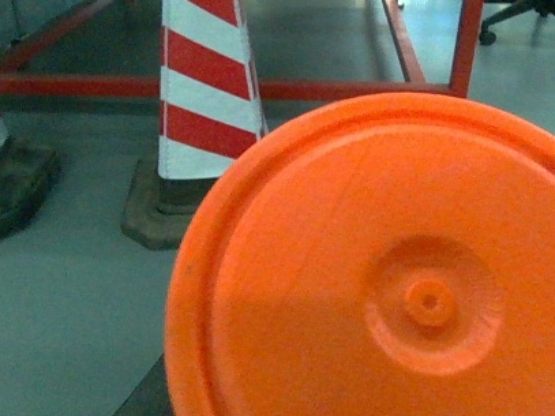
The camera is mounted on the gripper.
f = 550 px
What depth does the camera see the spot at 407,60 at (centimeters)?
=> 145.8
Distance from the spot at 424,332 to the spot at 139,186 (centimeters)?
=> 114.2
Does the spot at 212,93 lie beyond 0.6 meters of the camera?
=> Yes.
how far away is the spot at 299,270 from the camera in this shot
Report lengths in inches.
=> 2.8
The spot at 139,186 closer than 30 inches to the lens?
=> No.
